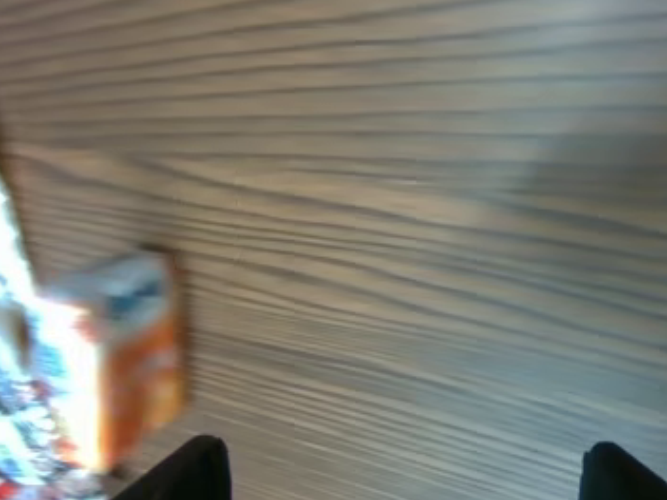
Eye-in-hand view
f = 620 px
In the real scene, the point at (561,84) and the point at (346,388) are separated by 5.5 inches, point to point.
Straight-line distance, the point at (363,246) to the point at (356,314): 1.1 inches.
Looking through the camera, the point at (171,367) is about 10.7 inches away.
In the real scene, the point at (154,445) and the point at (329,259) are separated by 5.9 inches, point to point.
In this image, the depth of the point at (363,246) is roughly 8.7 inches.
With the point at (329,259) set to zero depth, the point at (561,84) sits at -2.3 inches.
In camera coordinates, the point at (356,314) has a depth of 9.1 inches.
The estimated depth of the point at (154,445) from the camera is 12.3 inches.
